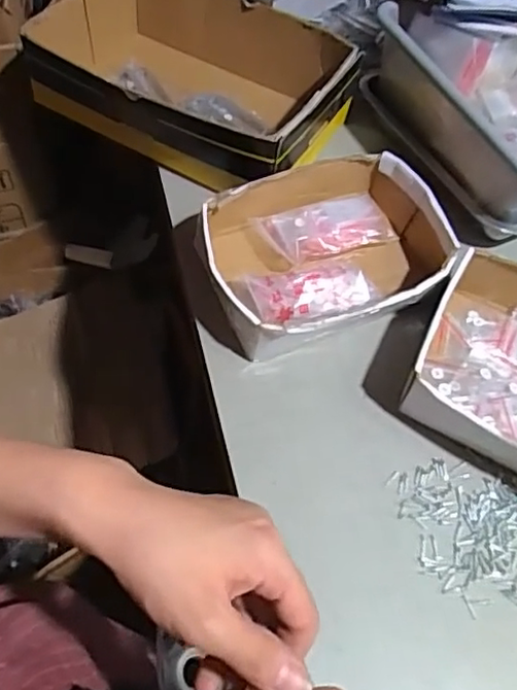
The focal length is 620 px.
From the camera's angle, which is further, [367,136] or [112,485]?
[367,136]

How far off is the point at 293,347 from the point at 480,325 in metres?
0.183

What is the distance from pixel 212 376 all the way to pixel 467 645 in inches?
10.77

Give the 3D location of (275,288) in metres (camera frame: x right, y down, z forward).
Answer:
(0.015, -0.056, 0.579)

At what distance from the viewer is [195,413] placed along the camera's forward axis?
1058 mm

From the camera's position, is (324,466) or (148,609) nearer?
(148,609)

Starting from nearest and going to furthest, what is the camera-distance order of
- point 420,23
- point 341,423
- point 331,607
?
point 331,607 < point 341,423 < point 420,23

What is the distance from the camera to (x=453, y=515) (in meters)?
0.531

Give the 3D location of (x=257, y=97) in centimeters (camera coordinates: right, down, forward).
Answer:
(-0.1, -33.3, 78.1)

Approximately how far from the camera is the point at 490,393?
0.576 metres

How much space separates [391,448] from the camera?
55.4 cm

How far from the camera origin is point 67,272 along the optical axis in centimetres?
111.0

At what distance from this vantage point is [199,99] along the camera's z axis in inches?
29.13

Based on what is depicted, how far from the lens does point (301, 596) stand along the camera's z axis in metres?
0.352

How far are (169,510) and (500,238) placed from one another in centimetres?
47.5

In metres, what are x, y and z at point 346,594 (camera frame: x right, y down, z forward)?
(0.064, 0.178, 0.505)

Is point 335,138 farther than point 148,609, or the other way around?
point 335,138

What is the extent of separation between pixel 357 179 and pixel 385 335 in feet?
0.597

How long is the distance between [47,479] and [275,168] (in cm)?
38.5

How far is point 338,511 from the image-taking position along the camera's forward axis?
53.0cm

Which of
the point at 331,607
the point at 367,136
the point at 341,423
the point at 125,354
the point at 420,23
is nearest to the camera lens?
the point at 331,607

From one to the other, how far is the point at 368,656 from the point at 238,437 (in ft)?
0.582

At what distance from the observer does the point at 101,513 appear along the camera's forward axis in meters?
0.335
